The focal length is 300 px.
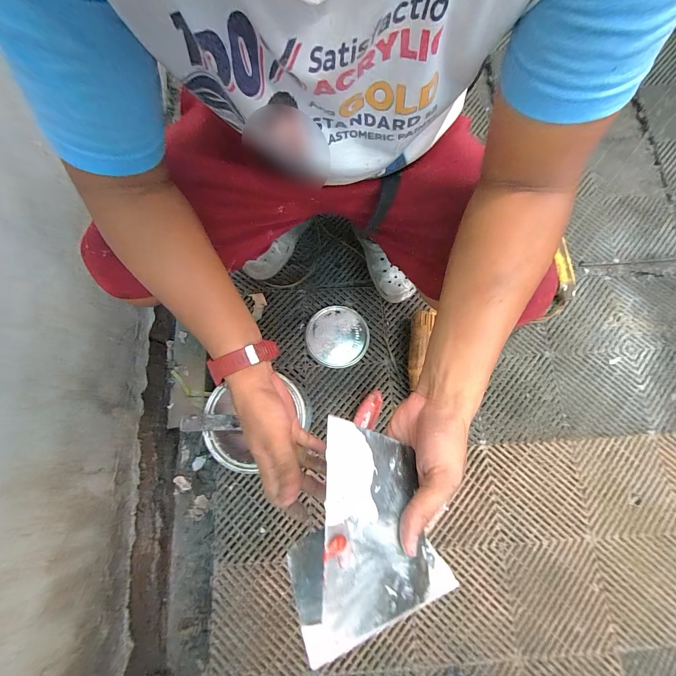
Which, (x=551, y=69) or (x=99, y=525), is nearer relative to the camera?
(x=551, y=69)

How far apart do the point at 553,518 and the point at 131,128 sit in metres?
0.944

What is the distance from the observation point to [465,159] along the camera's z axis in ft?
1.427

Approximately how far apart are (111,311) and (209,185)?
1.265 ft

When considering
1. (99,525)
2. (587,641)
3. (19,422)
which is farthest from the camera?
(587,641)

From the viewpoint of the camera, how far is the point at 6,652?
14.67 inches

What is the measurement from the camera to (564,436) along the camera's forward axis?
68.6 centimetres

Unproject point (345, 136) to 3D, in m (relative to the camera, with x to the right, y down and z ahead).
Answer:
(0.008, -0.211, 0.309)

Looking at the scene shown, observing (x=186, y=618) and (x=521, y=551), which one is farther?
(x=186, y=618)

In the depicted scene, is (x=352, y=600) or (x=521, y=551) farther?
(x=521, y=551)

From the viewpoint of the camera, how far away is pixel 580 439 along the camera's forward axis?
0.687 m

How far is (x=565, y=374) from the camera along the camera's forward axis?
0.725 m

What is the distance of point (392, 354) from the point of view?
729mm

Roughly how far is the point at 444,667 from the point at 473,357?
696mm

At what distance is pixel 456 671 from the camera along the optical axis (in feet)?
1.883

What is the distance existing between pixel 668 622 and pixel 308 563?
34.47 inches

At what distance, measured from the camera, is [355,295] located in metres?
0.766

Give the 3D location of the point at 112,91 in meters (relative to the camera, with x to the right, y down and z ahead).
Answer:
(-0.165, -0.181, 0.217)

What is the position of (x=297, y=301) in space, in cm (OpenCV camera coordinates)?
(-10.3, -9.4, 75.6)

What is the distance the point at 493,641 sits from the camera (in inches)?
23.31

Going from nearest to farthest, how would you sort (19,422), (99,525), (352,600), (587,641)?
(352,600), (19,422), (99,525), (587,641)

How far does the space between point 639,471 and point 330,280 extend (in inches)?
33.42

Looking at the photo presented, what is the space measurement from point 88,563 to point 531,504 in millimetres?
868
